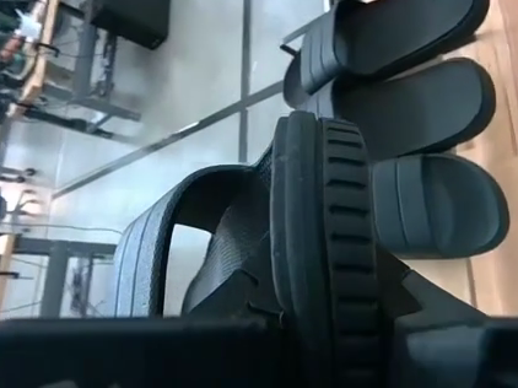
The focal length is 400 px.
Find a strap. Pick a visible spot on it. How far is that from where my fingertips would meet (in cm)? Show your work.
Where the fingertips would meet: at (319, 240), depth ≈ 11.0 cm
Strap: at (322, 68), depth ≈ 43.9 cm
Forward = object depth - fingertip depth = 43.9 - 11.0 = 32.9 cm
Right of the fingertips ≈ 3.4 cm
Down from the fingertips ≈ -13.2 cm
Total distance = √(forward² + right² + down²) = √(32.9² + 3.4² + (-13.2)²) = 35.6 cm
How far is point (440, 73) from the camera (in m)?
0.367
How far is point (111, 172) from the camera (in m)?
3.704
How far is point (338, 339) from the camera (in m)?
0.067
